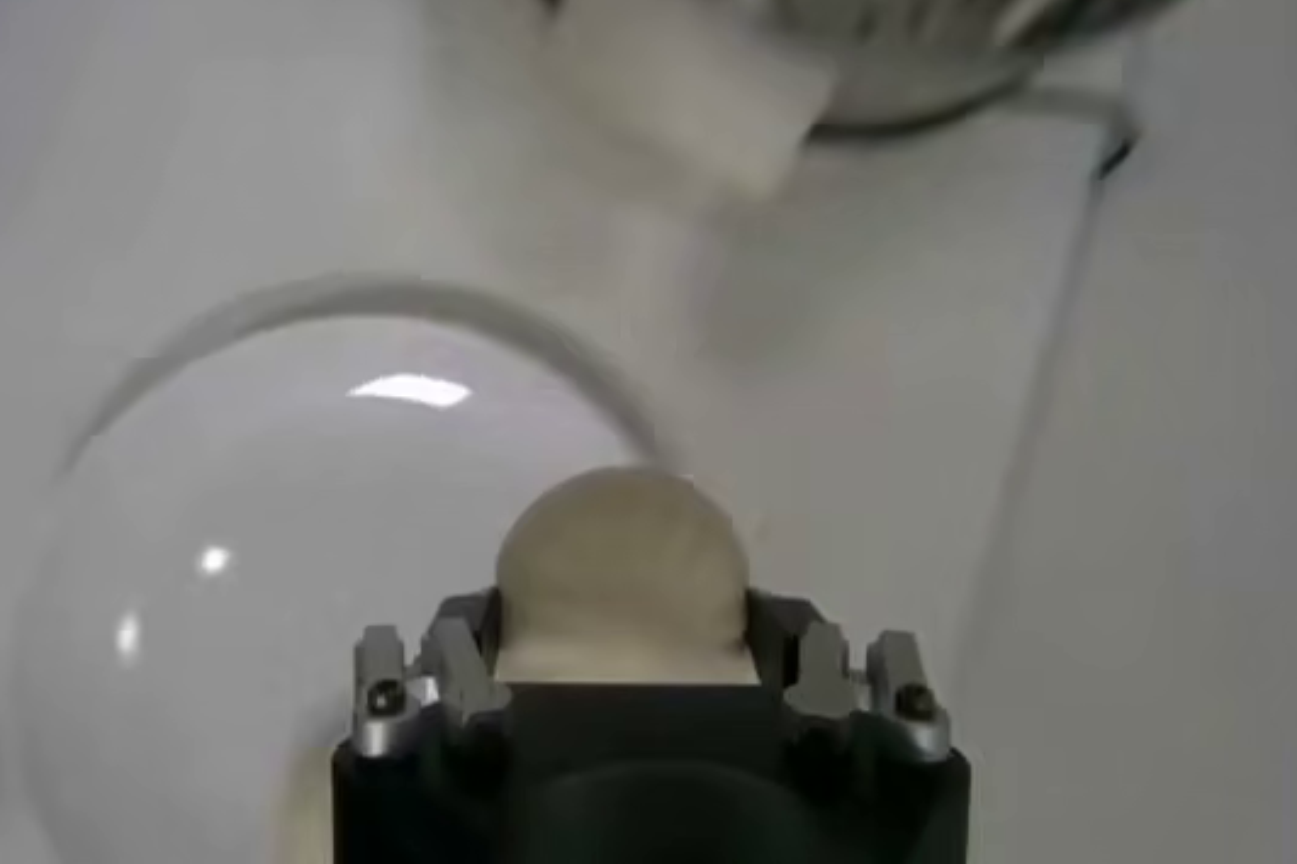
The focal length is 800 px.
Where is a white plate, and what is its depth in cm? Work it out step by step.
Position in the image: (298, 495)
Edge pixels: (37, 805), (474, 334)
Span in the image = sqrt((474 - 37)^2 + (805 - 334)^2) = 643 px
Physical span: about 30.3 cm
Distance from the camera = focal length * physical span / span in the image = 800 * 30.3 / 643 = 37.7 cm
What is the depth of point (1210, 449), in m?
0.519
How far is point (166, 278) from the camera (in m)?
0.379
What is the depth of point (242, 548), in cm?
38.6
